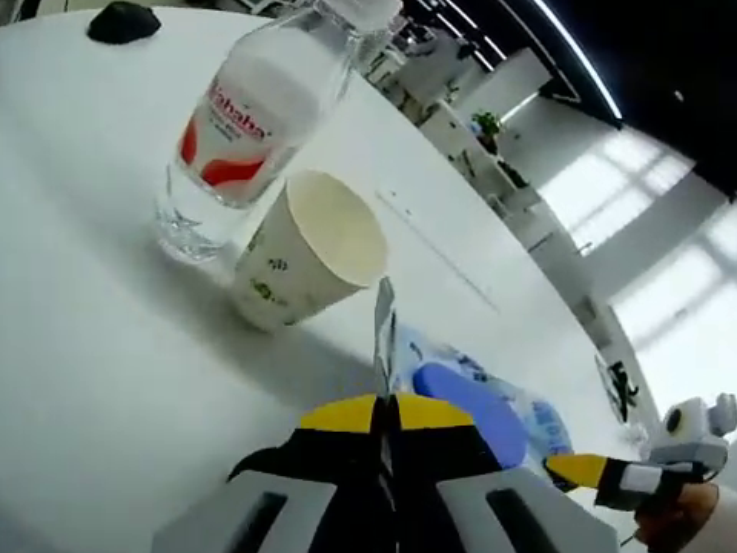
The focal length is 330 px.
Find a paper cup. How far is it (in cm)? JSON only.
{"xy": [318, 249], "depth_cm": 13.9}
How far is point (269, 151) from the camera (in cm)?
12.4
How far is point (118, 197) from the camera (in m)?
0.149
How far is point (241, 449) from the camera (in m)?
0.129
